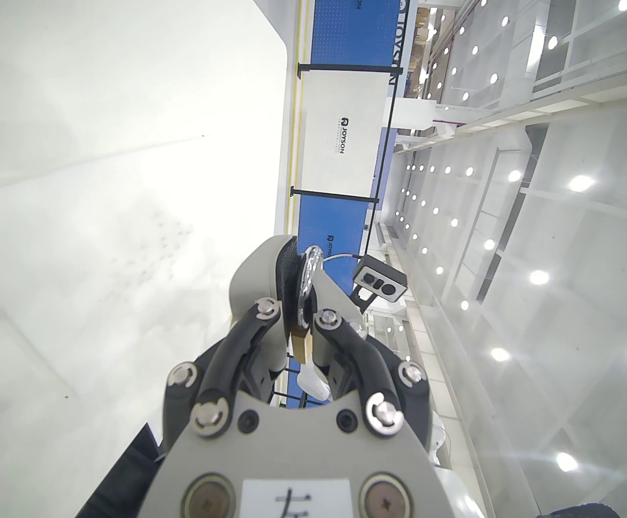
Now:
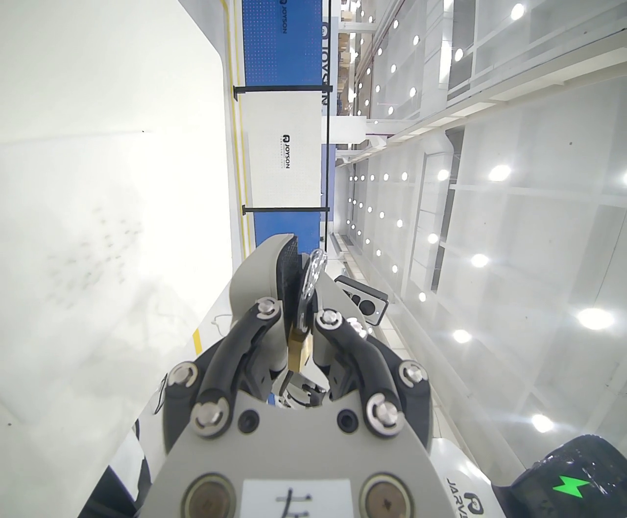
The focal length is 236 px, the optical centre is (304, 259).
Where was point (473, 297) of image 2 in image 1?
[523, 316]
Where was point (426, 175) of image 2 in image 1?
[495, 174]
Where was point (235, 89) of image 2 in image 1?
[299, 66]
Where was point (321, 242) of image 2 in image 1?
[365, 230]
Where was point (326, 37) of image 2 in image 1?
[403, 11]
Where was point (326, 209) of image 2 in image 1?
[374, 200]
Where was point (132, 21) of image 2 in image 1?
[198, 23]
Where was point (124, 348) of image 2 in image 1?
[168, 333]
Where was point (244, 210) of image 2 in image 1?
[292, 191]
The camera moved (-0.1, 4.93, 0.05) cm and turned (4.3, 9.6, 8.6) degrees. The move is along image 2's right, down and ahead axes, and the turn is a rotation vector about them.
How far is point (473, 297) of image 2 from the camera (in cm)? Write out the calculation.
In image 1: (523, 316)
Lens distortion: too large to triangulate
Estimated depth ≈ 448.6 cm
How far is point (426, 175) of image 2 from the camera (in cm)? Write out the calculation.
In image 1: (495, 174)
Lens distortion: too large to triangulate
Estimated depth ≈ 584.9 cm
